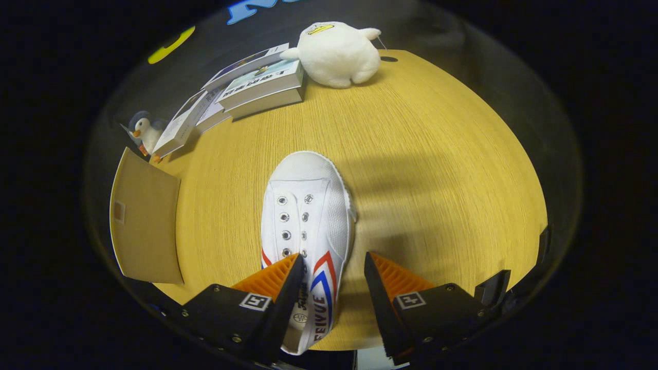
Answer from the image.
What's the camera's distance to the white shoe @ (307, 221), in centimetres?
Approx. 14.5 centimetres
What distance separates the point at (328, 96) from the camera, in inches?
Approx. 9.9 inches
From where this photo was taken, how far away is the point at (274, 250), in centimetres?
Approx. 14.1 centimetres
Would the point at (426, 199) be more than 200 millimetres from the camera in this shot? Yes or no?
No
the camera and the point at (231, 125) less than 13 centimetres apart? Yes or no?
No
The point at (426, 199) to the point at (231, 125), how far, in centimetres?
Approx. 38.1 centimetres
